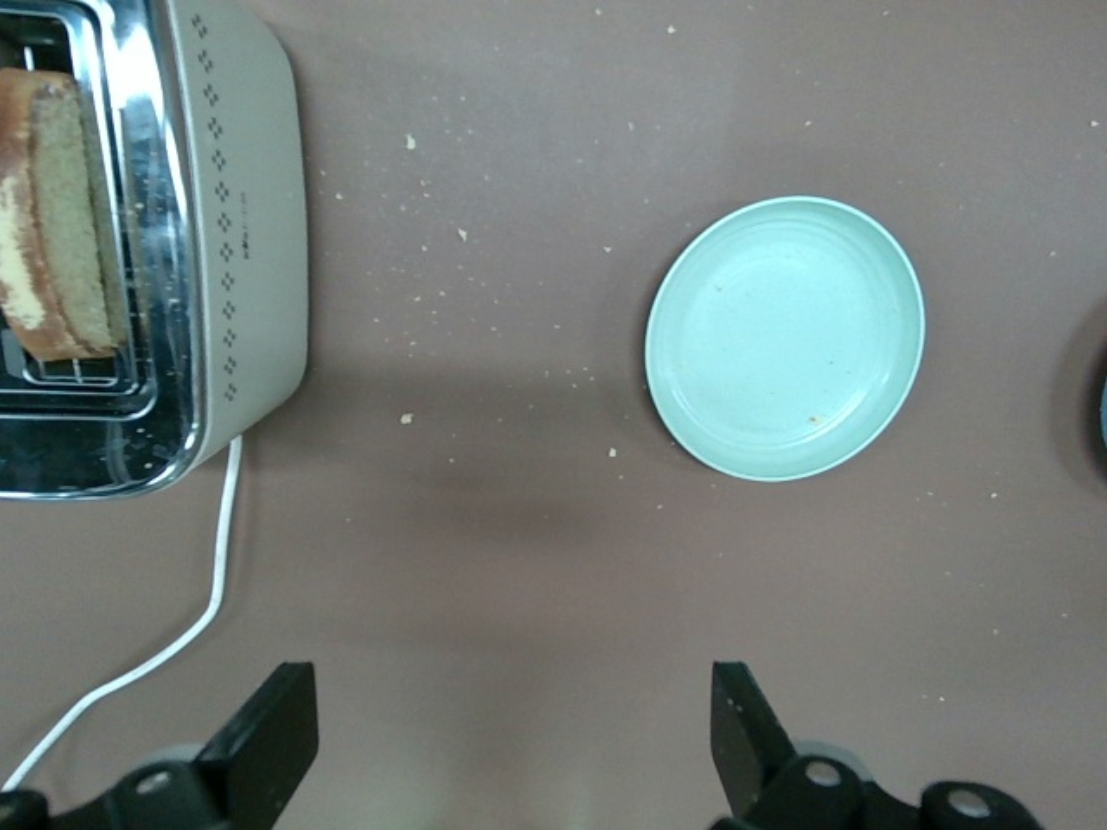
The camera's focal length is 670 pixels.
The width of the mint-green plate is 20.0 cm.
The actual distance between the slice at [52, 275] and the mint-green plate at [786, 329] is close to 42.0 cm.
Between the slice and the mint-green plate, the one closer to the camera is the slice.
